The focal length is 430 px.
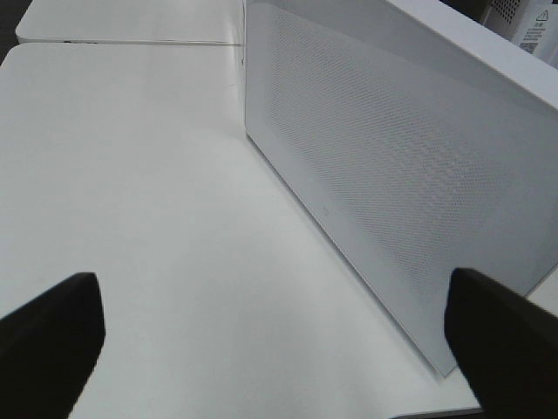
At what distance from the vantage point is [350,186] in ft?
1.217

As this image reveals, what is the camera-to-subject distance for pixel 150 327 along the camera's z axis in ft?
1.207

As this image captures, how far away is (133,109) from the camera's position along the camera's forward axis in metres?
0.562

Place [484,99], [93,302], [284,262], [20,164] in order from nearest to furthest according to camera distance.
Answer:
[93,302], [484,99], [284,262], [20,164]

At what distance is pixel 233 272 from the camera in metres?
0.408

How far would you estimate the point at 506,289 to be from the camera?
0.103 m

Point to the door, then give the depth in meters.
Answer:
[392,167], 0.315 meters

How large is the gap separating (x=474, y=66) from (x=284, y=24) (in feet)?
0.635

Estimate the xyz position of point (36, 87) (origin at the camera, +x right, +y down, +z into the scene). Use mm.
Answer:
(-322, -137, 579)

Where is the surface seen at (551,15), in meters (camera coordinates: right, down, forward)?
(0.287, -0.184, 0.454)

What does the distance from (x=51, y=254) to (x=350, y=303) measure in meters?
0.285

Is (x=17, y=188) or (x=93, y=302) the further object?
(x=17, y=188)

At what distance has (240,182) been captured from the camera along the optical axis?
19.18 inches

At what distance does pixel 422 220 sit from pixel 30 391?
0.881 ft

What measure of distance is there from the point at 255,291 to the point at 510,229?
226 mm

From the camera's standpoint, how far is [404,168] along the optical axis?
305 mm

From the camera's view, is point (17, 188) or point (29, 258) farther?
point (17, 188)

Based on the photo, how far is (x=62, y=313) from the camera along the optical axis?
0.098 meters
